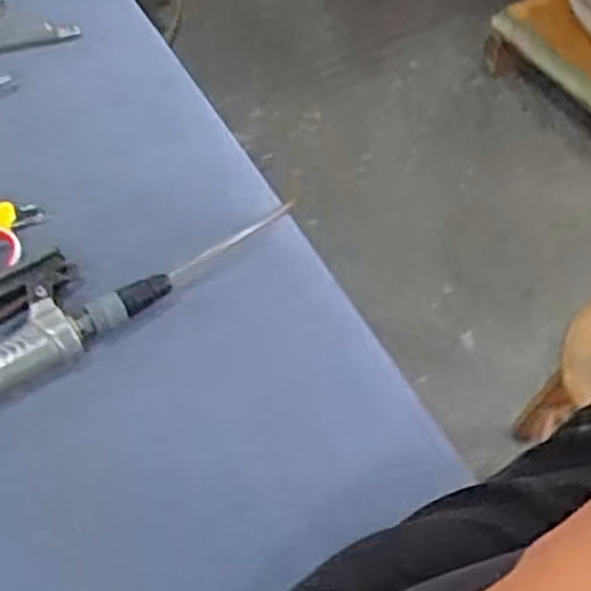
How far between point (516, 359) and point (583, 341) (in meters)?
0.534

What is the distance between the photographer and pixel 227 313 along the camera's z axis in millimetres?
698

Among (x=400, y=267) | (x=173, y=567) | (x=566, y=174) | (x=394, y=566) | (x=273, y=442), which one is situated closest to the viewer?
(x=394, y=566)

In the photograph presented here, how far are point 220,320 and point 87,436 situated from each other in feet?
0.477

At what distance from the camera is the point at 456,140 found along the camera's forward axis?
191.0 cm

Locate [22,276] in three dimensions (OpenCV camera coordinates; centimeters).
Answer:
(-22.3, -1.6, 69.3)

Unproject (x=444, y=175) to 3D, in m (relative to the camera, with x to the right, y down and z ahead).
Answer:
(0.303, -0.244, 1.877)

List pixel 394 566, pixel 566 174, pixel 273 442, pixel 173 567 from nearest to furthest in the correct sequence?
1. pixel 394 566
2. pixel 173 567
3. pixel 273 442
4. pixel 566 174

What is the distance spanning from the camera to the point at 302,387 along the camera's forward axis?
66.8 cm

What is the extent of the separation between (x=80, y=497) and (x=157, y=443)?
6.8 cm

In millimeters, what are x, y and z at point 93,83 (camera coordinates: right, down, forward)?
(-204, -213, 879)

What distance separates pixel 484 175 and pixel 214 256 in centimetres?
125.1

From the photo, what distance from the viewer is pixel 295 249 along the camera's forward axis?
745 millimetres

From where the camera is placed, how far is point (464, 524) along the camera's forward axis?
20.03 inches

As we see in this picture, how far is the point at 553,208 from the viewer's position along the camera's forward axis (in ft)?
5.916

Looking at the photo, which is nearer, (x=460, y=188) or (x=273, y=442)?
(x=273, y=442)

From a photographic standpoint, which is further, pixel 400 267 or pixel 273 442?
pixel 400 267

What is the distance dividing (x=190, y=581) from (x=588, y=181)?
1.481m

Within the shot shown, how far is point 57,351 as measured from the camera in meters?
0.650

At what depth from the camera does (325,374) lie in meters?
0.678

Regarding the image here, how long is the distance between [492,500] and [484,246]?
123.5cm

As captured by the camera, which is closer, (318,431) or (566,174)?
(318,431)

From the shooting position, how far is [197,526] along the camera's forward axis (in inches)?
22.86
